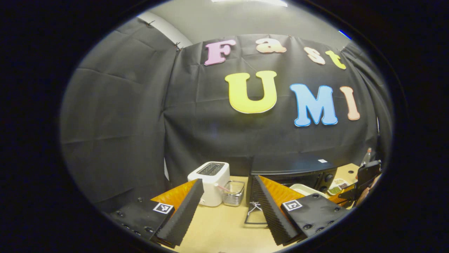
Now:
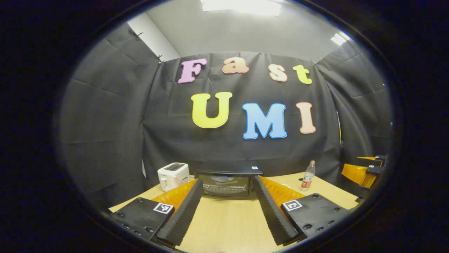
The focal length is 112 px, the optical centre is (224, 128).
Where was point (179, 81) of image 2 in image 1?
[206, 63]
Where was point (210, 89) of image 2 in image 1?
[247, 68]
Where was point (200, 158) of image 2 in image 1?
[242, 153]
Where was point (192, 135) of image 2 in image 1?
[229, 124]
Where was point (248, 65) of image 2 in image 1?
[284, 46]
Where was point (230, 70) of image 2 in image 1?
[266, 50]
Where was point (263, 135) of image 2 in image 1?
[316, 122]
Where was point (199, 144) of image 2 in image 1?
[241, 135]
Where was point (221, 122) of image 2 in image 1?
[269, 104]
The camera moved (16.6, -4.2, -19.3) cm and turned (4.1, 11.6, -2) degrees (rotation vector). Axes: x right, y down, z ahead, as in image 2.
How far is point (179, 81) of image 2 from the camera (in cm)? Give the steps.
Same point in image 1: (206, 63)
Lens distortion: too large to triangulate
Depth ~ 101.9 cm
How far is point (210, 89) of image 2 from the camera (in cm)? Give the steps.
Same point in image 1: (247, 68)
Lens distortion: too large to triangulate
Depth ~ 95.7 cm
